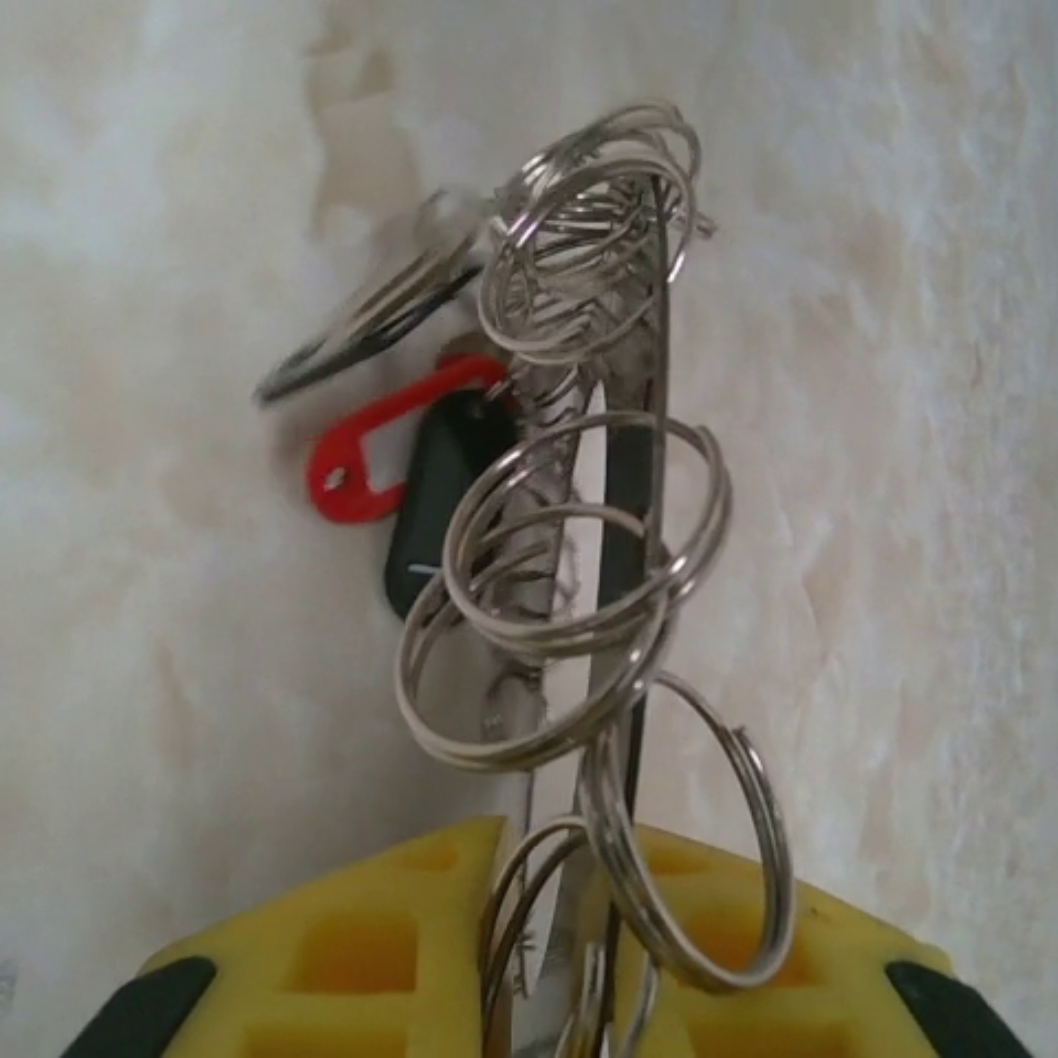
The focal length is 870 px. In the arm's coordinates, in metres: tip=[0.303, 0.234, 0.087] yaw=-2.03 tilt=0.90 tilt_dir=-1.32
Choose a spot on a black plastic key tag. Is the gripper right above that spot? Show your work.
Black plastic key tag: pixel (466, 428)
Spot straight below the gripper: (238, 770)
Error right in the image ≈ 0.041 m
Error up in the image ≈ 0.065 m
Image right, in the arm's axes = (cos(yaw), sin(yaw)) = (cos(-2.03), sin(-2.03)) = (-0.443, -0.896)
Image up, in the arm's axes = (-sin(yaw), cos(yaw)) = (0.896, -0.443)
Move = error right · image right + error up · image up = 0.041 · (-0.443, -0.896) + 0.065 · (0.896, -0.443) = (0.040, -0.066) m
Goal = tip + move = (0.303, 0.234) + (0.040, -0.066) = (0.343, 0.168) m
Length of the move = √(0.040² + (-0.066)²) = 0.077 m
Lined up (within 0.02 m)? 0.077 ≥ 0.02, so no
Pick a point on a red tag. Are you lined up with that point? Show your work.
Red tag: pixel (342, 494)
Spot straight below the gripper: (238, 770)
Error right in the image ≈ 0.018 m
Error up in the image ≈ 0.050 m
Image right, in the arm's axes = (cos(yaw), sin(yaw)) = (cos(-2.03), sin(-2.03)) = (-0.443, -0.896)
Image up, in the arm's axes = (-sin(yaw), cos(yaw)) = (0.896, -0.443)
Move = error right · image right + error up · image up = 0.018 · (-0.443, -0.896) + 0.050 · (0.896, -0.443) = (0.037, -0.038) m
Goal = tip + move = (0.303, 0.234) + (0.037, -0.038) = (0.340, 0.196) m
Length of the move = √(0.037² + (-0.038)²) = 0.053 m
Lined up (within 0.02 m)? 0.053 ≥ 0.02, so no
